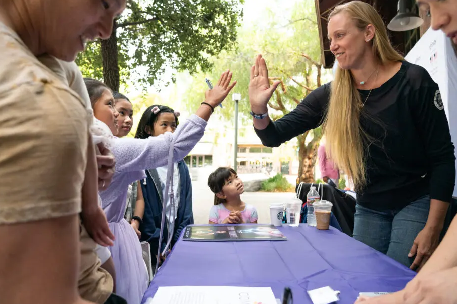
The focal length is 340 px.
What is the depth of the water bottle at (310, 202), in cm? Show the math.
Endpoints: (312, 185), (312, 226)
Real size ≈ 31.2 cm
Size in the image = 226 - 185 = 41 px
Depth = focal length · real size / size in the image = 340 · 31.2 / 41 = 258.7 cm
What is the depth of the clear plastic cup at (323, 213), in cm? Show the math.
Endpoints: (323, 200), (319, 229)
Real size ≈ 20.4 cm
Size in the image = √((323 - 319)² + (229 - 200)²) = 29 px
Depth = focal length · real size / size in the image = 340 · 20.4 / 29 = 239.2 cm
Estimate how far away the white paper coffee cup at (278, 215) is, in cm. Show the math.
Endpoints: (277, 203), (277, 226)
Real size ≈ 16.5 cm
Size in the image = 226 - 203 = 23 px
Depth = focal length · real size / size in the image = 340 · 16.5 / 23 = 243.9 cm
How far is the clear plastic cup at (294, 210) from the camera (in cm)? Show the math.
Endpoints: (295, 198), (291, 226)
Real size ≈ 20.6 cm
Size in the image = √((295 - 291)² + (226 - 198)²) = 28 px
Depth = focal length · real size / size in the image = 340 · 20.6 / 28 = 250.1 cm
